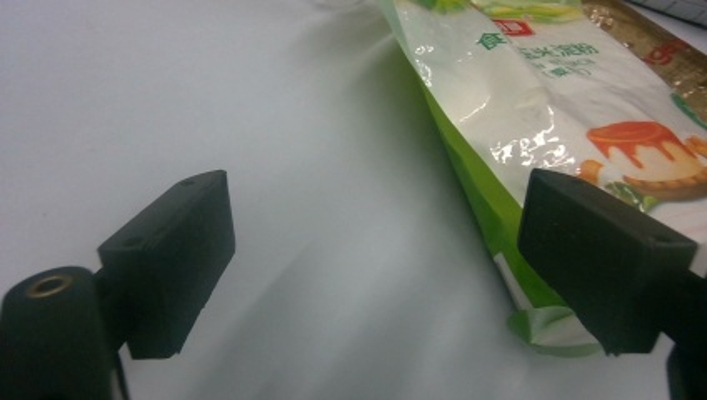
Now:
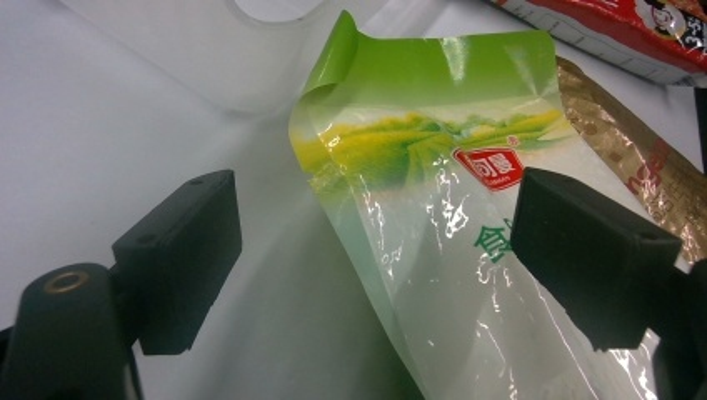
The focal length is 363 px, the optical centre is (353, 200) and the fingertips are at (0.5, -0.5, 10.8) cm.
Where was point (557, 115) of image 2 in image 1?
[572, 10]
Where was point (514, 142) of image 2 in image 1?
[528, 18]
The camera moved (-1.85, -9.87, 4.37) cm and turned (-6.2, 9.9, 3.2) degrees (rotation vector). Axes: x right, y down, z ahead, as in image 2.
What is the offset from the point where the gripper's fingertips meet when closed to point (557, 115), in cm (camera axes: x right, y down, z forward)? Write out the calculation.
Same point in image 1: (572, 10)
Lens distortion: small
With the camera's turn undone = (572, 10) rotated by (6.2, -9.9, -3.2) degrees = (493, -35)
Shift in y = -35 − 115 = -150 px
Pixels from centre = -35 − 200 = -235 px
Depth = (focal length × move down − pixels from centre × move ahead) ÷ shift = (363 × (-9.87) − (-235) × 4.37) ÷ (-150) = (-3582.81 − (-1026.95)) ÷ (-150) = -2555.86 ÷ (-150) = 17.0 cm
Right of the camera = (x − centre x) × depth ÷ focal length = (557 − 353) × 17.0 ÷ 363 = 9.6 cm
Down from the camera = (y − centre y) × depth ÷ focal length = (115 − 200) × 17.0 ÷ 363 = -4.0 cm
Offset = (right, down, depth) − fingertips = (9.6, -4.0, 17.0) − (0.5, -0.5, 10.8) = (9.1, -3.5, 6.2) cm
Would closing now pinch that exact spot? no
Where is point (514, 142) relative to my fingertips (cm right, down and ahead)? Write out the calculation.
Same point in image 1: (528, 18)
Lens distortion: small
With the camera's turn undone = (528, 18) rotated by (6.2, -9.9, -3.2) degrees = (453, -28)
Shift in y = -28 − 142 = -170 px
Pixels from centre = -28 − 200 = -228 px
Depth = (focal length × move down − pixels from centre × move ahead) ÷ shift = (363 × (-9.87) − (-228) × 4.37) ÷ (-170) = (-3582.81 − (-996.36)) ÷ (-170) = -2586.45 ÷ (-170) = 15.2 cm
Right of the camera = (x − centre x) × depth ÷ focal length = (514 − 353) × 15.2 ÷ 363 = 6.7 cm
Down from the camera = (y − centre y) × depth ÷ focal length = (142 − 200) × 15.2 ÷ 363 = -2.4 cm
Offset = (right, down, depth) − fingertips = (6.7, -2.4, 15.2) − (0.5, -0.5, 10.8) = (6.2, -1.9, 4.4) cm
Would closing now pinch that exact spot? no
